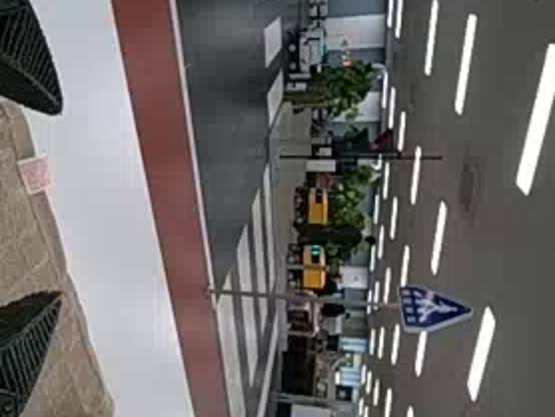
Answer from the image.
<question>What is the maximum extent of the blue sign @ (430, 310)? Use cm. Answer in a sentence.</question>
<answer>I'd put the blue sign @ (430, 310) at 48 centimeters.</answer>
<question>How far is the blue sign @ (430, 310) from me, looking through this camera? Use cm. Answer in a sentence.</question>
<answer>The depth is 317 centimeters.</answer>
